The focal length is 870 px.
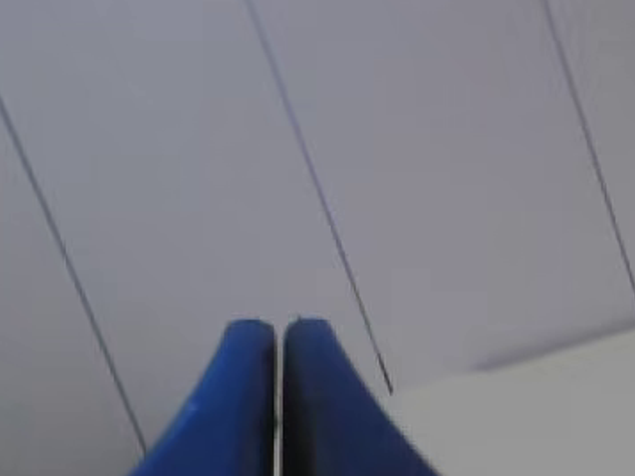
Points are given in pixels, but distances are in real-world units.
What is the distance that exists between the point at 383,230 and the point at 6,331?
586 mm

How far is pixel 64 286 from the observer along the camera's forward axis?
1296 millimetres

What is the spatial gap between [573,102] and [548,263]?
0.247m

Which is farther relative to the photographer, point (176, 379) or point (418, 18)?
point (176, 379)

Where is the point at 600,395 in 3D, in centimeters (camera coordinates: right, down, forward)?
(37.3, 20.6, 122.1)

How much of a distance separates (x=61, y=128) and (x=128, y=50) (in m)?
0.152

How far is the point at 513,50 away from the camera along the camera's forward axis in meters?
1.255

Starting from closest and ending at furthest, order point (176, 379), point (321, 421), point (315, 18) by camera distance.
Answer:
point (321, 421) → point (315, 18) → point (176, 379)

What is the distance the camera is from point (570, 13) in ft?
4.081

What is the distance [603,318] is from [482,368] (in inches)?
7.80

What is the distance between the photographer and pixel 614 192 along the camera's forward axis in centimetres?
132.7

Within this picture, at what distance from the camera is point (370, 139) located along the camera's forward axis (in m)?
1.283

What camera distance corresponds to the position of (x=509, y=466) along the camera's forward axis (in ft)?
3.697

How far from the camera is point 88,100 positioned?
4.030 ft

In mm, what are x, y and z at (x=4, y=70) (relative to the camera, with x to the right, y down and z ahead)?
(-445, -238, 1208)

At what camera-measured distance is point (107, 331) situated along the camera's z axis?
133.9 centimetres

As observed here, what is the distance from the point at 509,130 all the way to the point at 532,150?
0.150 feet

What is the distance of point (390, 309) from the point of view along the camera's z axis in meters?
1.366

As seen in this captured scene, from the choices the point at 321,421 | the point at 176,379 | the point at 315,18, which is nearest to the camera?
the point at 321,421

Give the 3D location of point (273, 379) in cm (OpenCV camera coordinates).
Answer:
(-0.5, 1.6, 10.3)

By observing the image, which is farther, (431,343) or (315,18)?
(431,343)

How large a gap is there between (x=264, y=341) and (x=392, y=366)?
1.302 m
